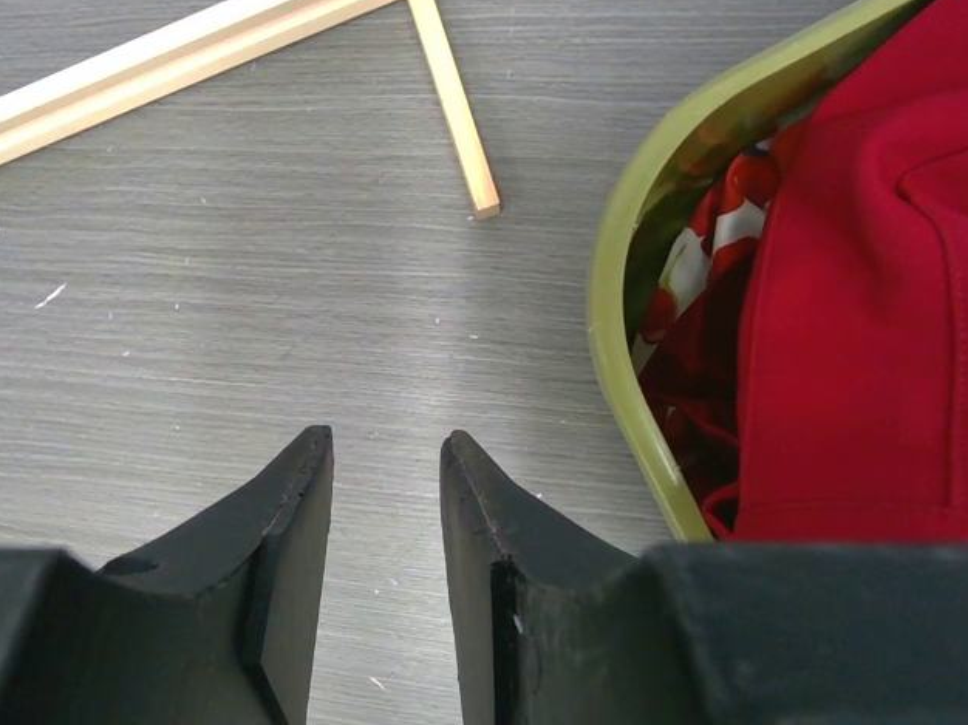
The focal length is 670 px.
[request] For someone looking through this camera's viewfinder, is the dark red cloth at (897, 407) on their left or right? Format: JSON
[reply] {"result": "right"}
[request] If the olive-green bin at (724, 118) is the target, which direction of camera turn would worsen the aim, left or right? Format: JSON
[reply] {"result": "left"}
